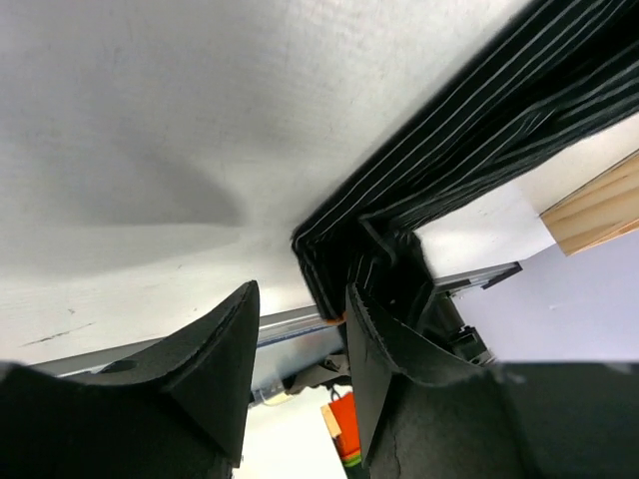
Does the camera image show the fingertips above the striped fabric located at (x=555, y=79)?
no

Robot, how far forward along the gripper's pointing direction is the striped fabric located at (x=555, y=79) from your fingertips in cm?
4.7 cm

